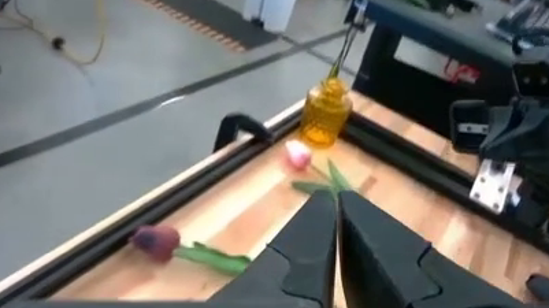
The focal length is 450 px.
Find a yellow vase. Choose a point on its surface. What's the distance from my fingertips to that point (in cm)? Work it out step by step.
Where the fingertips would meet: pixel (338, 209), depth ~ 11.0 cm
Yellow vase: pixel (327, 100), depth ~ 68.1 cm
Forward = object depth - fingertip depth = 68.1 - 11.0 = 57.1 cm
Right of the fingertips ~ 3.7 cm
Down from the fingertips ~ -6.6 cm
Distance = sqrt(forward**2 + right**2 + down**2) = sqrt(57.1**2 + 3.7**2 + (-6.6)**2) = 57.6 cm
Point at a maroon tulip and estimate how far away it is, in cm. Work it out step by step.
Location: (154, 238)
Opposite edges: (142, 227), (172, 250)
Apparent span = sqrt((172 - 142)**2 + (250 - 227)**2) = 38 px
Physical span ~ 3.7 cm
Depth = focal length * physical span / apparent span = 450 * 3.7 / 38 = 43.8 cm
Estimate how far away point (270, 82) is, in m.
2.637
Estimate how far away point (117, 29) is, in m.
2.667
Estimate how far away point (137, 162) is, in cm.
177.8
